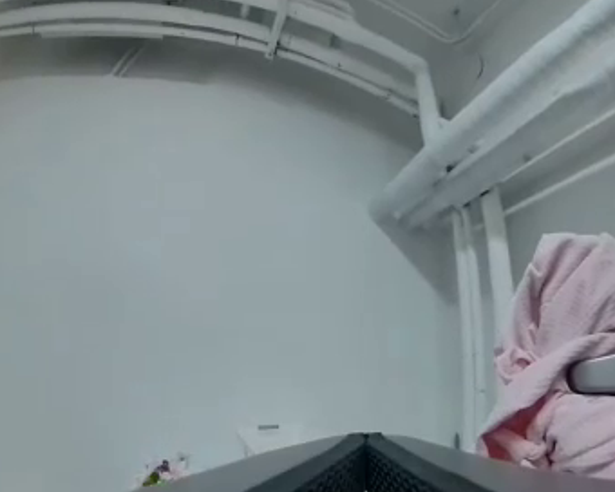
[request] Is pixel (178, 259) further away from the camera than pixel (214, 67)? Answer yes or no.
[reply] No
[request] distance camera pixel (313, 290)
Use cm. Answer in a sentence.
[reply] The distance between the camera and pixel (313, 290) comes out to 118.5 cm.
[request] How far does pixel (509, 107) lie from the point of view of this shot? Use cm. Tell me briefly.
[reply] The camera is separated from pixel (509, 107) by 72.8 cm.
